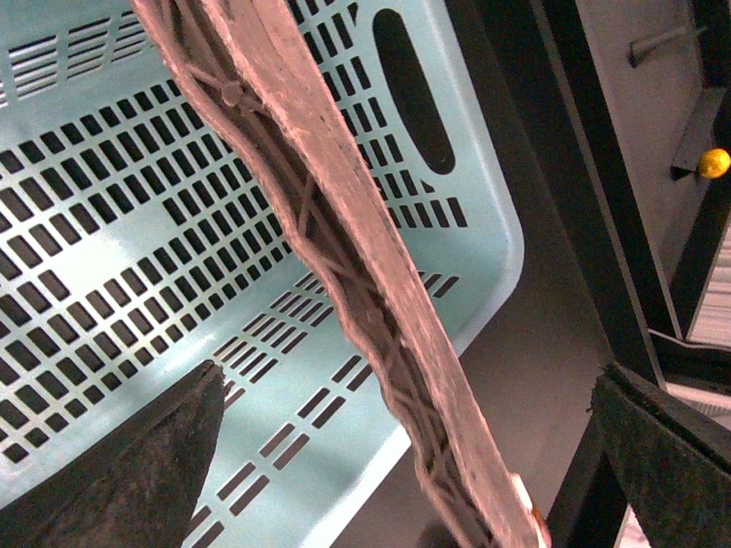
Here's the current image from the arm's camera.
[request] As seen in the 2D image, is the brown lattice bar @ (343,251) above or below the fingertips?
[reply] Above.
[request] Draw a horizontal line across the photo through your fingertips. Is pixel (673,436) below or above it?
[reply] Below.
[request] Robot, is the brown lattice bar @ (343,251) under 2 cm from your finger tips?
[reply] Nope.
